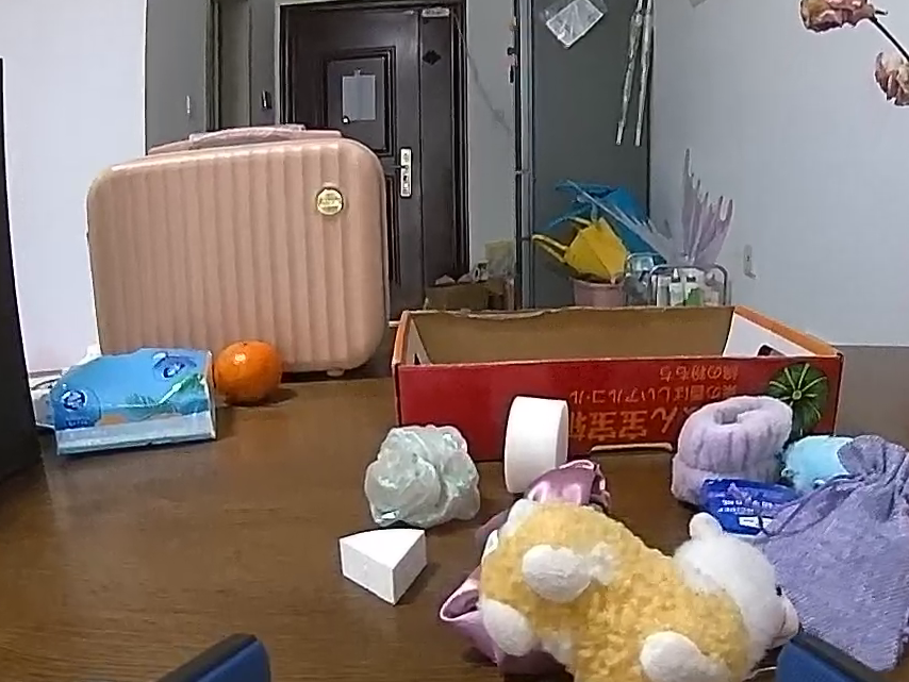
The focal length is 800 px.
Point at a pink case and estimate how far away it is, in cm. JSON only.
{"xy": [238, 246], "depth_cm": 70.9}
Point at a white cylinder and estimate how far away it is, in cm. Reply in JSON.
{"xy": [535, 429], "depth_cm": 46.0}
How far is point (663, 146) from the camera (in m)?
2.919
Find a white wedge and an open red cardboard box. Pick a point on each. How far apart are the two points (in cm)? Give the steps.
White wedge: at (382, 560), depth ≈ 36.9 cm
Open red cardboard box: at (616, 384), depth ≈ 53.5 cm
Offset in the image plane ≈ 16.0 cm
Depth offset = 53.5 - 36.9 = 16.6 cm
Straight-line distance = sqrt(offset in the image plane^2 + depth offset^2) = sqrt(16.0^2 + 16.6^2) = 23.1 cm
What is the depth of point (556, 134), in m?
3.102
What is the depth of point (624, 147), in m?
3.142
